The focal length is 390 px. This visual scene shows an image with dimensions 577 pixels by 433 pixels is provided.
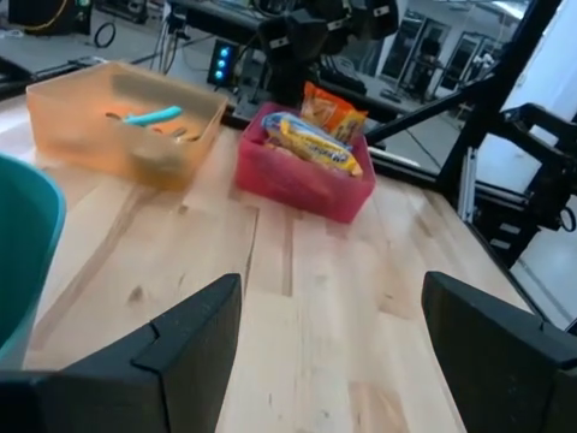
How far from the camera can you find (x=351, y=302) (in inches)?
14.99

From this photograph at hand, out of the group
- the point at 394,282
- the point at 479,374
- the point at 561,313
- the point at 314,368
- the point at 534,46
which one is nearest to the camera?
the point at 479,374

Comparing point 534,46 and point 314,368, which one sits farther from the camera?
point 534,46

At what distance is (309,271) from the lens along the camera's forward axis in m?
0.404

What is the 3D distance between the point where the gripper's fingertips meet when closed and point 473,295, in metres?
0.036

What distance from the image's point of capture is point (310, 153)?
53.6 cm

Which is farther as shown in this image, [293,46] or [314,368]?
[293,46]

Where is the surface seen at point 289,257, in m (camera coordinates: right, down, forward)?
(0.001, 0.044, 0.415)

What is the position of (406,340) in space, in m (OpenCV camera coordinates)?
(0.110, 0.115, 0.355)

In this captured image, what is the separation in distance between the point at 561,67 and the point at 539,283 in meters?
2.756

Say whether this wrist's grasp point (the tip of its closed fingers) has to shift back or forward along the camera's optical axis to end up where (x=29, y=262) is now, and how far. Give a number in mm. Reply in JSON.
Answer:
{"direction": "forward", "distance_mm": 81}

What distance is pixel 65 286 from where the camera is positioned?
28.9 cm

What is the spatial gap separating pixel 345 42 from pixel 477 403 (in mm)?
536

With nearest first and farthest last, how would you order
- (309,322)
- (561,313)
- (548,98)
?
(309,322) → (561,313) → (548,98)

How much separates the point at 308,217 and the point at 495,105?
0.454 metres

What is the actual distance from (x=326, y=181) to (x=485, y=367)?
0.429m

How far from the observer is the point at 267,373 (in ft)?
0.913

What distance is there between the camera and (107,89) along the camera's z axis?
0.620 metres

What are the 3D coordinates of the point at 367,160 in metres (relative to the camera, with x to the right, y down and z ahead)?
(0.119, -0.084, 0.587)

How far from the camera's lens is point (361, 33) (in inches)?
20.09

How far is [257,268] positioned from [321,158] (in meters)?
0.215

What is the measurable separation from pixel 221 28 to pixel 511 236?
937 mm

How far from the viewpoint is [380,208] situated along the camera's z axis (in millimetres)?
617

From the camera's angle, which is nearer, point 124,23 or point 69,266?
point 69,266

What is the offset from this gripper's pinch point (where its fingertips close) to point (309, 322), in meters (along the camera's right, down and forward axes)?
(0.005, 0.072, 0.228)

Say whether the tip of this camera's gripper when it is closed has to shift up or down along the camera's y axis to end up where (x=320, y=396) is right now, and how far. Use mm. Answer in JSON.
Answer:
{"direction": "down", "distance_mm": 108}

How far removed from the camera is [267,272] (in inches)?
14.97
